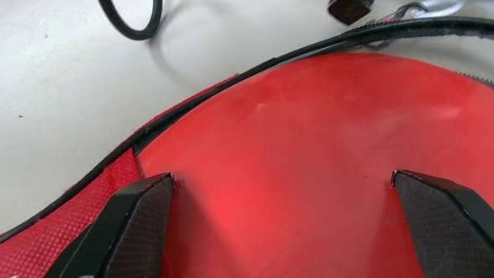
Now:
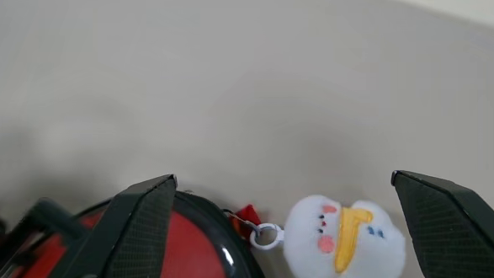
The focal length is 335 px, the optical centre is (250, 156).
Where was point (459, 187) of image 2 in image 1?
on the gripper
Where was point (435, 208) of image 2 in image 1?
on the gripper
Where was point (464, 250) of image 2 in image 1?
on the gripper
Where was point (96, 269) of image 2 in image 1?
on the gripper
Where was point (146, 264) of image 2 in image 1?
on the gripper
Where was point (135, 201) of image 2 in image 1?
on the gripper
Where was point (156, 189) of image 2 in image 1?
on the gripper
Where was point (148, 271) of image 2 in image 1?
on the gripper
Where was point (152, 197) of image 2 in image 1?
on the gripper
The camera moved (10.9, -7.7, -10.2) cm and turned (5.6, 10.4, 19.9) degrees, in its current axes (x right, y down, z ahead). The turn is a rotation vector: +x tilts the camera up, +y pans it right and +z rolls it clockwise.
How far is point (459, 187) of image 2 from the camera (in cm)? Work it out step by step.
Match in image 1: it moves with the camera, so can't triangulate
Depth: about 8.2 cm
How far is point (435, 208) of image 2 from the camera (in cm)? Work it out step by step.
Match in image 1: it moves with the camera, so can't triangulate
Depth: about 8.3 cm
